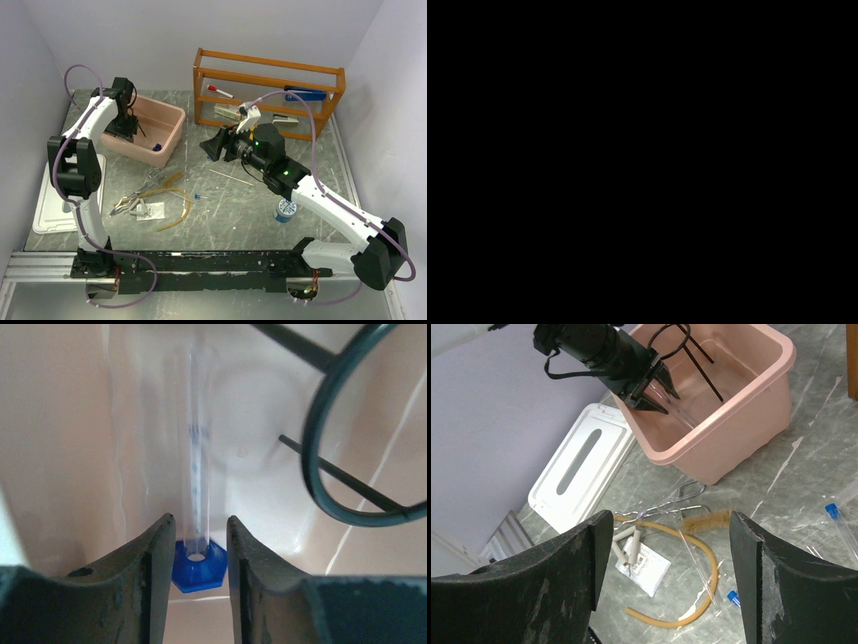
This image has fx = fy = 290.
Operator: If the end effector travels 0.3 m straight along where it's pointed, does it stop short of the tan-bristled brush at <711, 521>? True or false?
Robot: False.
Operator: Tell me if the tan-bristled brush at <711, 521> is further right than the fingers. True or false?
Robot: True.
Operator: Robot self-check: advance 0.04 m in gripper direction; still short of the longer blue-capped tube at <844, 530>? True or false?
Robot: True.
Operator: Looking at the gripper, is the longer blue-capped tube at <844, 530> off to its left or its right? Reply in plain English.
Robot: I'd say right.
